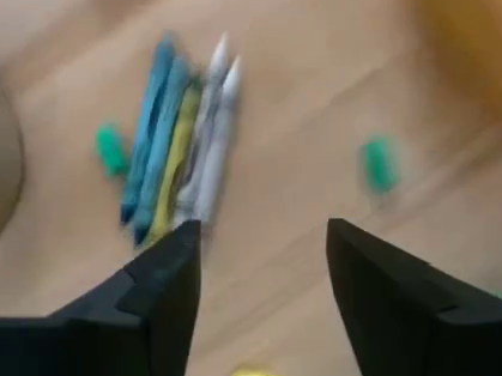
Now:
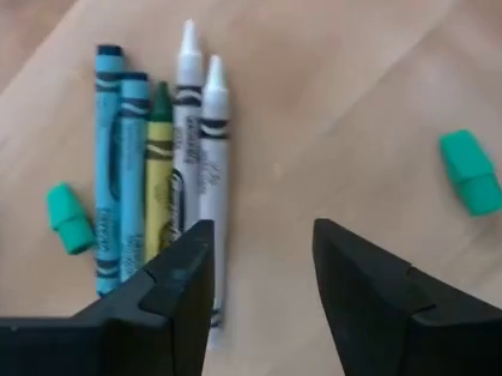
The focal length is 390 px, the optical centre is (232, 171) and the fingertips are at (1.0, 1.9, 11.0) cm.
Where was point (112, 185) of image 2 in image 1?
[150, 130]
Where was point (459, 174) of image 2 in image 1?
[376, 167]
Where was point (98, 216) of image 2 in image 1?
[136, 149]
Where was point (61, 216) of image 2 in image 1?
[108, 145]
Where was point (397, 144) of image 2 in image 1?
[340, 140]
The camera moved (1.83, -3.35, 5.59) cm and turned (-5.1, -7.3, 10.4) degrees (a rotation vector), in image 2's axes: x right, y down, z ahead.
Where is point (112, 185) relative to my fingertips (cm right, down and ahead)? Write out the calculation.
In image 1: (150, 130)
Lens distortion: small
Without the rotation = (150, 130) rotated by (5.1, 7.3, -10.4) degrees = (191, 107)
Disparity in x = 191 − 112 = 79 px
Pixels from centre = 191 − 232 = -41 px
Depth = (focal length × move right − pixels from centre × move ahead) / disparity = (390 × 1.83 − (-41) × 5.59) / 79 = (713.7 − (-229.19)) / 79 = 942.89 / 79 = 11.9 cm
Right of the camera = (x − centre x) × depth / focal length = (112 − 232) × 11.9 / 390 = -3.7 cm
Down from the camera = (y − centre y) × depth / focal length = (185 − 171) × 11.9 / 390 = 0.4 cm
From the fingertips = (right, down, depth) − fingertips = (-3.7, 0.4, 11.9) − (1.0, 1.9, 11.0) = (-4.7, -1.5, 0.9) cm
Is that point where the fingertips would close? maybe
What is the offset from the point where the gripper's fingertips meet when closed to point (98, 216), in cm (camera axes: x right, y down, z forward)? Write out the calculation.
In image 1: (136, 149)
Lens distortion: small
Without the rotation = (136, 149) rotated by (5.1, 7.3, -10.4) degrees = (181, 128)
Disparity in y = 128 − 216 = -88 px
Pixels from centre = 128 − 171 = -43 px
Depth = (focal length × move down − pixels from centre × move ahead) / disparity = (390 × (-3.35) − (-43) × 5.59) / (-88) = (-1306.5 − (-240.37)) / (-88) = -1066.13 / (-88) = 12.1 cm
Right of the camera = (x − centre x) × depth / focal length = (98 − 232) × 12.1 / 390 = -4.2 cm
Down from the camera = (y − centre y) × depth / focal length = (216 − 171) × 12.1 / 390 = 1.4 cm
From the fingertips = (right, down, depth) − fingertips = (-4.2, 1.4, 12.1) − (1.0, 1.9, 11.0) = (-5.2, -0.5, 1.1) cm
Is that point where the fingertips would close? no
